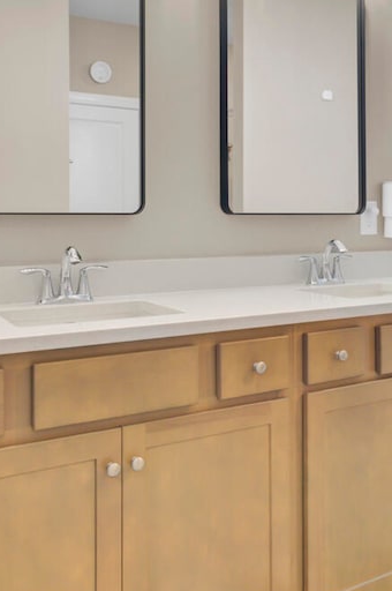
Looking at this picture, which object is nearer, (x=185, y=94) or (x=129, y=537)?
(x=129, y=537)

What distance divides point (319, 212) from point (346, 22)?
2.35ft

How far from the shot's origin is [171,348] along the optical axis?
4.78 ft

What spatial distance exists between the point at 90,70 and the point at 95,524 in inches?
48.2

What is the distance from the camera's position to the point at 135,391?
56.0 inches

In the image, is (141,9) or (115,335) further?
(141,9)

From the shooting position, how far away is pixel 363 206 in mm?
2399

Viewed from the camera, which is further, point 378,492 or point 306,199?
point 306,199

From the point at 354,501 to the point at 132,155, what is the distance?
3.79ft

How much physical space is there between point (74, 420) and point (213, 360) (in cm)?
34

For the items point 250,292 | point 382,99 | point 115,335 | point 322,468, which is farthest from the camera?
point 382,99

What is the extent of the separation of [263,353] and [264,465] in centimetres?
27

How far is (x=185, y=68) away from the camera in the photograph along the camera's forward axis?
6.66ft

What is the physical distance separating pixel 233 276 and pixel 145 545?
36.8 inches

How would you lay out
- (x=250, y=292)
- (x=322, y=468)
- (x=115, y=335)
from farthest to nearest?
(x=250, y=292) → (x=322, y=468) → (x=115, y=335)

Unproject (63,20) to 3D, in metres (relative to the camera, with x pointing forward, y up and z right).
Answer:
(1.82, 0.79, -0.38)

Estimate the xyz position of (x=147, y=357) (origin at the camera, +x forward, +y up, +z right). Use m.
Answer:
(1.43, -0.13, -0.10)

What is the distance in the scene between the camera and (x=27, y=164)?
1818mm

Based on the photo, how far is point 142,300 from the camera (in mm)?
1849

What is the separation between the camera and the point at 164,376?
4.76ft

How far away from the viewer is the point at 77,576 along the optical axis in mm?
1395

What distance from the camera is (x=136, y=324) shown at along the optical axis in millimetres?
1405

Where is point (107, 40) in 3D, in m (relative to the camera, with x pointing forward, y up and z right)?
(1.88, 0.75, -0.26)
